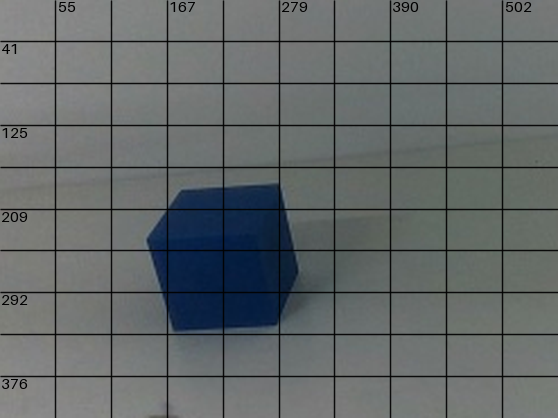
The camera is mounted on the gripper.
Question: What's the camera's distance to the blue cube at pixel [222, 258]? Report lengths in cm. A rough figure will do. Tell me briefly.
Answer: 48 cm.

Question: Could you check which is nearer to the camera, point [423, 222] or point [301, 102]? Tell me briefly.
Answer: Point [423, 222] sits closer.

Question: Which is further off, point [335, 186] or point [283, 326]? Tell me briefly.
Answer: Point [335, 186] is further away.

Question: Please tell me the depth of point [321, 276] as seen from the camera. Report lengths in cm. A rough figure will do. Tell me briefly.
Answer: I'd estimate 53 cm.

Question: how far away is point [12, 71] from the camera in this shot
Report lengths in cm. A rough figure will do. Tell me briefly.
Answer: It's 68 cm away.

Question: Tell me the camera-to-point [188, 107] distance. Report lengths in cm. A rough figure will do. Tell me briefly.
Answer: 68 cm.

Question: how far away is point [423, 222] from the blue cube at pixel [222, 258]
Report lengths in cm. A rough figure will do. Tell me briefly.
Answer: Close to 14 cm.

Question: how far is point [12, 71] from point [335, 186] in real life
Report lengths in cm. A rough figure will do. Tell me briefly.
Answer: They're about 22 cm apart.

